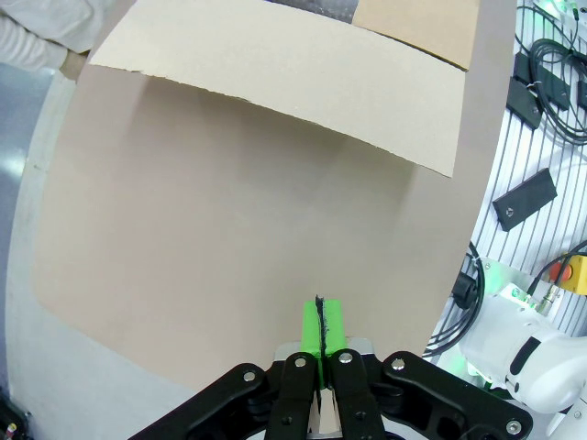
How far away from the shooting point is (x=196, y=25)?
10.39 inches

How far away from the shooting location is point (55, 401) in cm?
139.6

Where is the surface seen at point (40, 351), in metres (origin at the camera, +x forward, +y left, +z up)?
(1.382, 1.399, -0.724)

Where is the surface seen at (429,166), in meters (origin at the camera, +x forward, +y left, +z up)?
(0.234, -0.106, 0.043)

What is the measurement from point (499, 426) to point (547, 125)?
672 millimetres

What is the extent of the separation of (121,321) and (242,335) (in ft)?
0.586

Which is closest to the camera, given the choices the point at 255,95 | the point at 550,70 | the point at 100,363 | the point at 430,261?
the point at 255,95

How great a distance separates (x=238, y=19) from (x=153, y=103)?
0.184 meters

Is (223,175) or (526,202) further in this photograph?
(526,202)

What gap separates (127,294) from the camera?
1.349 ft

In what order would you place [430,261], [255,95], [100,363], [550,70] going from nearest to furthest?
[255,95] → [430,261] → [550,70] → [100,363]

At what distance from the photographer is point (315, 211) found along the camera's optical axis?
1.277 ft

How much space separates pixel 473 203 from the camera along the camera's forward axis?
0.378 meters

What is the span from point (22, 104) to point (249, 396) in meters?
2.072

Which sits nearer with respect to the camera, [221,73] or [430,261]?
[221,73]

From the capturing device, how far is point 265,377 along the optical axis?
102mm

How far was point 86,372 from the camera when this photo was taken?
1350 mm

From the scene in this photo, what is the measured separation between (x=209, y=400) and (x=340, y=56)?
0.269 metres

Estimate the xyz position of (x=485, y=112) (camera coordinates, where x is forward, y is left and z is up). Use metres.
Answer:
(0.369, -0.257, 0.145)

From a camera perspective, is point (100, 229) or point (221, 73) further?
point (100, 229)

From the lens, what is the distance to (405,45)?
0.269 m

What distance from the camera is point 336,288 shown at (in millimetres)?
394

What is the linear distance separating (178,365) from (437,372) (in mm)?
407
